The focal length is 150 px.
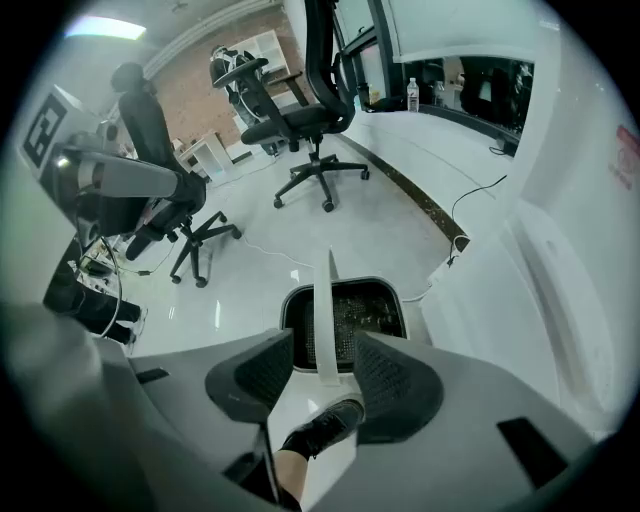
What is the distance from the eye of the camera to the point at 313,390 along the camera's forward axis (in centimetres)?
39.3

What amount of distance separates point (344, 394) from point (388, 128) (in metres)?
1.232

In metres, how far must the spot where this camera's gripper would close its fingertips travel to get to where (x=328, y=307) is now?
0.064

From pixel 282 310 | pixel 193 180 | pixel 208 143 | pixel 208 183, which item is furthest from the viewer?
pixel 208 183

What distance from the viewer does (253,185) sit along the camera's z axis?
4.649 feet

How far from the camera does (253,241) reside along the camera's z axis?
881 mm

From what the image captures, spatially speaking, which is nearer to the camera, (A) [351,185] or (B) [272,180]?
(A) [351,185]

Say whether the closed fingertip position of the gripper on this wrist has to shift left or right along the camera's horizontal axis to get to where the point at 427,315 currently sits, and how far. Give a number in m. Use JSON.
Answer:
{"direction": "right", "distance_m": 0.312}

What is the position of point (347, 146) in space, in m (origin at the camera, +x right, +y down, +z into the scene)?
(0.250, -1.190, 1.383)

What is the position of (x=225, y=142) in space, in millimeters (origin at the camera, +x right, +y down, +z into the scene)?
(-1845, -2173, 2120)

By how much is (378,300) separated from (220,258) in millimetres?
981

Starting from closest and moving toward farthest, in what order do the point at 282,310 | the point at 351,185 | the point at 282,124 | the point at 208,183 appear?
the point at 282,310, the point at 282,124, the point at 351,185, the point at 208,183

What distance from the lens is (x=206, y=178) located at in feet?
7.904

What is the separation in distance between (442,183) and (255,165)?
225.9 centimetres

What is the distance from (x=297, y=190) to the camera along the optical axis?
108.1 cm

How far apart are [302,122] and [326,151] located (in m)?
1.055

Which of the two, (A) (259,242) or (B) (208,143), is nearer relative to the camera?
(A) (259,242)

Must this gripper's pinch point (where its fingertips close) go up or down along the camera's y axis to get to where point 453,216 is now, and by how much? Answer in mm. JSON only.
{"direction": "up", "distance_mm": 223}

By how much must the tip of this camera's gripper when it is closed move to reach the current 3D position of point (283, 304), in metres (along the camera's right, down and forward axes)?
(-0.091, 0.059, 0.244)

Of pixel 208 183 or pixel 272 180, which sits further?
pixel 208 183

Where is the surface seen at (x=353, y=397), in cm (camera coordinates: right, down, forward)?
(8.8, 41.5, 35.1)

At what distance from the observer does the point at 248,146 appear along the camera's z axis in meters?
2.240

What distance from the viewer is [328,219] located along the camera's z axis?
31.85 inches

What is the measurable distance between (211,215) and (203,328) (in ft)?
3.939

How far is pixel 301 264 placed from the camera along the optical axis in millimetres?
691

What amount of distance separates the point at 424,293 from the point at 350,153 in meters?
1.372

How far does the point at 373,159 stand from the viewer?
100.6cm
